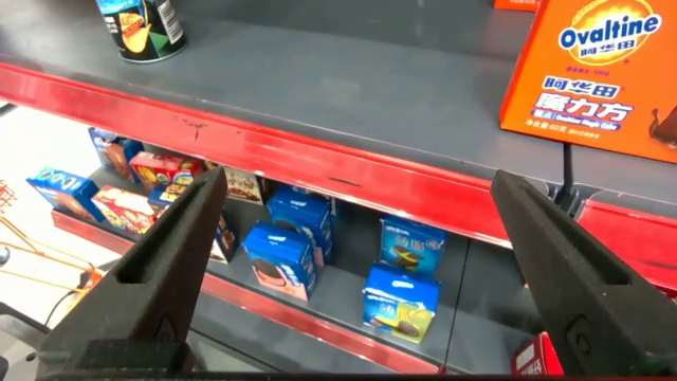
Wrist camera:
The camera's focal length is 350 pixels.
How far does the orange box at (x=598, y=73) lie from the point of view of this shot, in centimeters?
The camera is 19.6 cm from the orange box at (x=598, y=73).
What depth would a depth sensor at the camera report for pixel (x=355, y=265), in centimeters?
Estimated at 64.0 cm.
What is the depth value of pixel (x=307, y=54), in centimeters?
Around 33.1 cm.
What is the distance between pixel (x=354, y=177) and the orange box at (x=598, y=73), measured point to point, in centimeters?
Best guess: 16.0 cm.
What's the range from the camera to pixel (x=132, y=177), in centimeters?
Its depth is about 79.0 cm.
From pixel (x=132, y=177), how far is pixel (x=355, y=265), in centimeters?
55.1 cm
If you measured from the camera, would pixel (x=609, y=174) or pixel (x=406, y=97) be closer?
That would be pixel (x=609, y=174).
